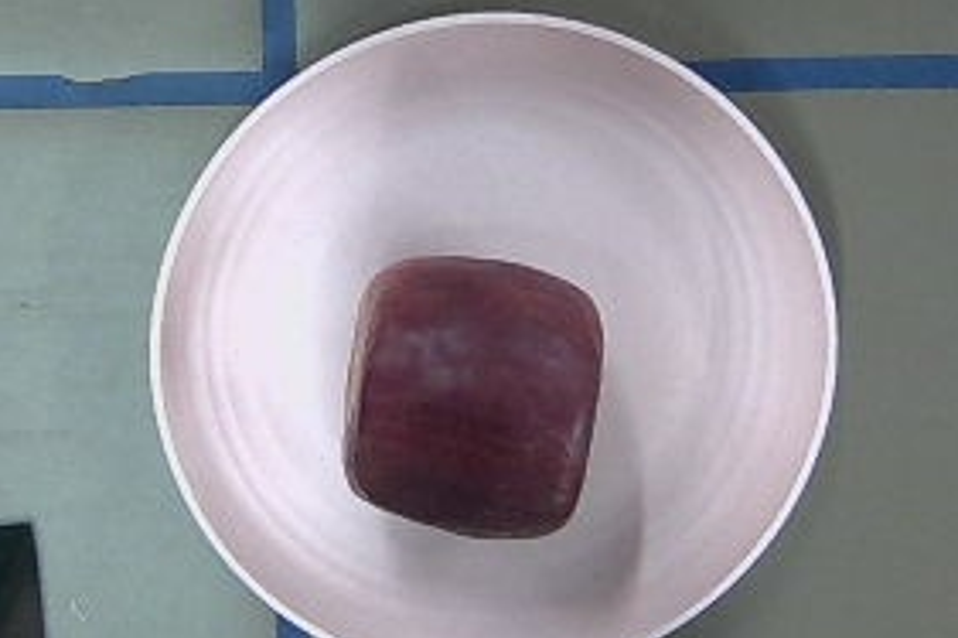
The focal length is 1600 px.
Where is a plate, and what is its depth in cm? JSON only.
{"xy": [560, 148], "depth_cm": 46.5}
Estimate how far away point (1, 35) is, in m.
0.460
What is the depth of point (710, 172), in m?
0.455
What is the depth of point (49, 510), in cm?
48.4
